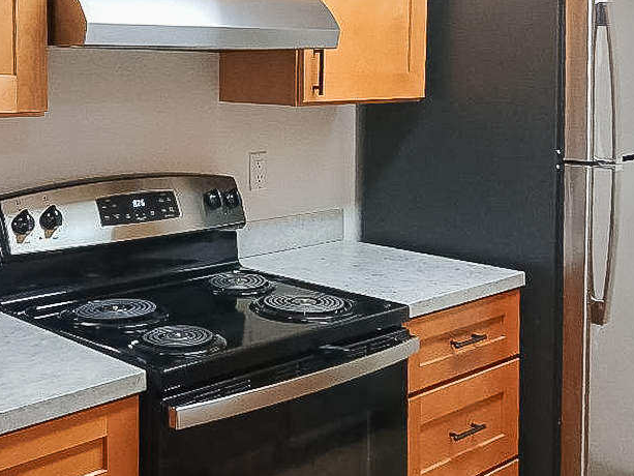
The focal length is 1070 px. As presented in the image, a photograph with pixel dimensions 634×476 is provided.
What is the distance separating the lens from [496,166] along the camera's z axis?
3035 mm

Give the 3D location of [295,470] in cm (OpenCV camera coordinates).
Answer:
(-5, 49, 226)

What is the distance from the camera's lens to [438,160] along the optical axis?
3.16 meters

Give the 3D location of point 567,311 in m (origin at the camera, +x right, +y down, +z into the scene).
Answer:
(0.67, 0.20, 2.95)

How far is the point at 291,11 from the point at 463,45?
2.51ft

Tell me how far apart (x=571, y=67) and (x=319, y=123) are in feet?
2.51

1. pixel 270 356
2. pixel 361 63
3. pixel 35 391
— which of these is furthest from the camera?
pixel 361 63

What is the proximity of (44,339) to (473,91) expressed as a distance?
1.47 m

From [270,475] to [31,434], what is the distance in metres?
0.57

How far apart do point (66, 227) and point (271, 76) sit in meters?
0.66

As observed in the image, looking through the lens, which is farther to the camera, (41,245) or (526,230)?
(526,230)

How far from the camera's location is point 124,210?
2.60 metres

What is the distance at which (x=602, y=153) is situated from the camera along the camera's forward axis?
2873 millimetres

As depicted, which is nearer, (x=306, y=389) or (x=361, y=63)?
(x=306, y=389)

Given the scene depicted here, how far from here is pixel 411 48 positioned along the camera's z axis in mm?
2920

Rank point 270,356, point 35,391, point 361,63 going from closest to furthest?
1. point 35,391
2. point 270,356
3. point 361,63

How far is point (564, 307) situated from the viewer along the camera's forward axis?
2.96m

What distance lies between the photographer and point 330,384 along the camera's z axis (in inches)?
89.3

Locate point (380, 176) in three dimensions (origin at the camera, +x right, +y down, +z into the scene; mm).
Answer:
(192, -189, 3317)

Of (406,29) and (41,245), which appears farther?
(406,29)

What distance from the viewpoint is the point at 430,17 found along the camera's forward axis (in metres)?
3.12

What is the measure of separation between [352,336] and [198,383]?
0.45 metres

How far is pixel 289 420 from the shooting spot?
2227 mm
